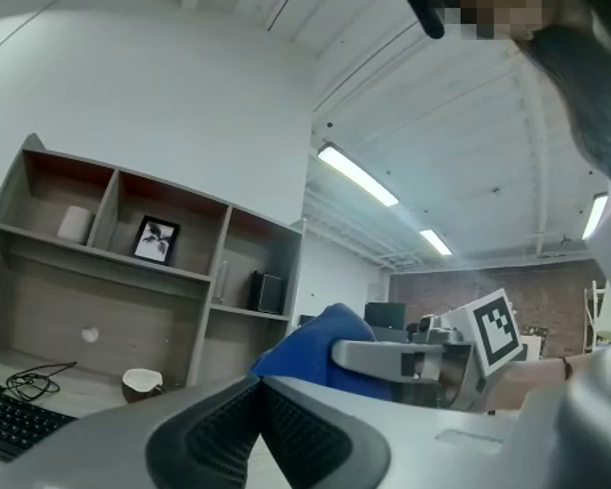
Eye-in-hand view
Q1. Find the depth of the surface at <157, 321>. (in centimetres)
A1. 44.5 cm

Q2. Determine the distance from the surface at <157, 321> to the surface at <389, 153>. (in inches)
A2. 106.7 in

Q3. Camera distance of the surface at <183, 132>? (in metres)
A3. 0.628 m

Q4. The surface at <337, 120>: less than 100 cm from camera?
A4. no

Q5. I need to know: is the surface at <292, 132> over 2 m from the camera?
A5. no

